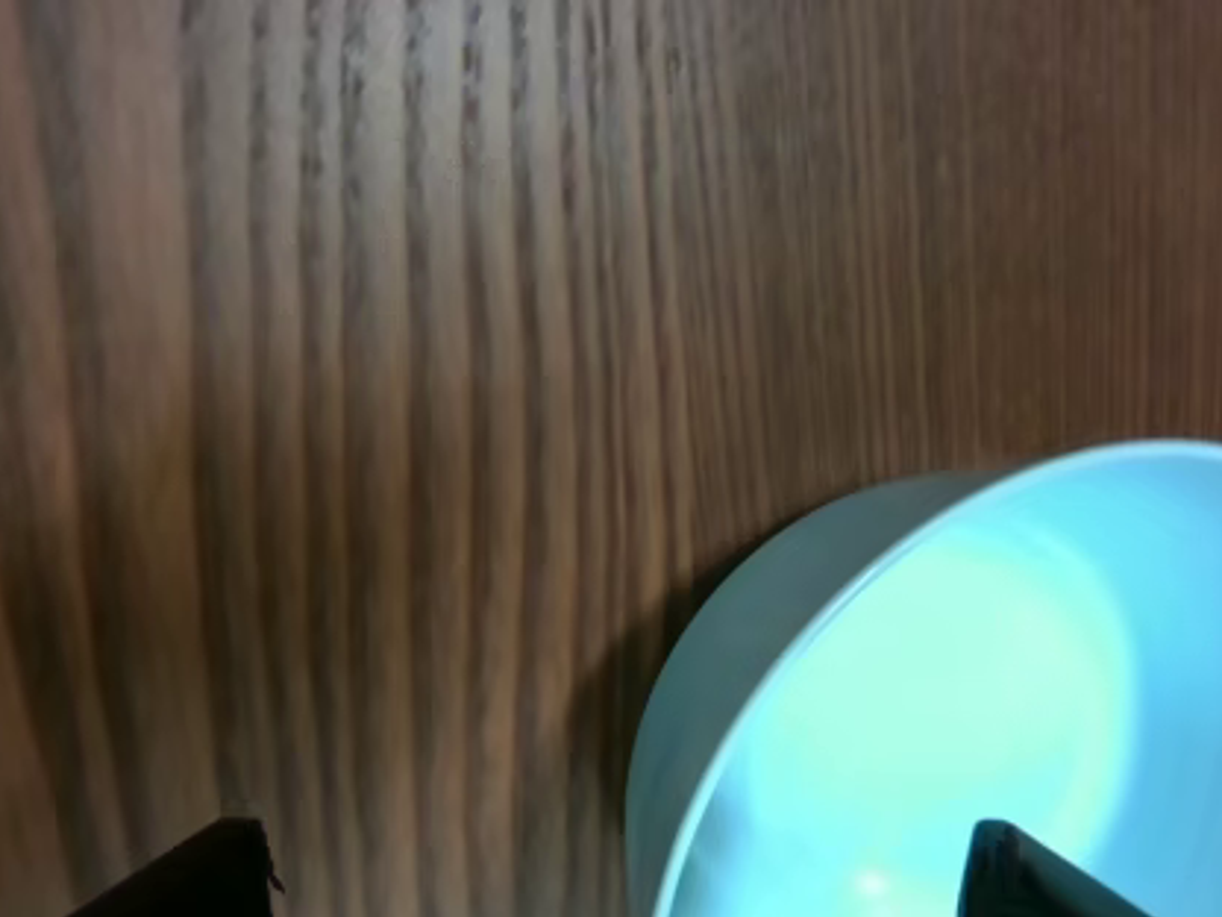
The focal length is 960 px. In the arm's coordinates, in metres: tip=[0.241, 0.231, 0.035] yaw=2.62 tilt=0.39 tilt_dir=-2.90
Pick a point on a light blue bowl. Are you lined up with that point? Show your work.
Light blue bowl: pixel (1094, 648)
Going straight down, the gripper lands at: (521, 693)
Error right in the image ~ 0.102 m
Error up in the image ~ 0.000 m
Image right, in the arm's axes = (cos(yaw), sin(yaw)) = (cos(2.62), sin(2.62)) = (-0.867, 0.498)
Image up, in the arm's axes = (-sin(yaw), cos(yaw)) = (-0.498, -0.867)
Move = error right * image right + error up * image up = 0.102 * (-0.867, 0.498) + 0.000 * (-0.498, -0.867) = (-0.088, 0.051) m
Goal = tip + move = (0.241, 0.231) + (-0.088, 0.051) = (0.153, 0.282) m
Length of the move = sqrt((-0.088)**2 + 0.051**2) = 0.102 m
Lined up (within 0.02 m)? 0.102 >= 0.02, so no
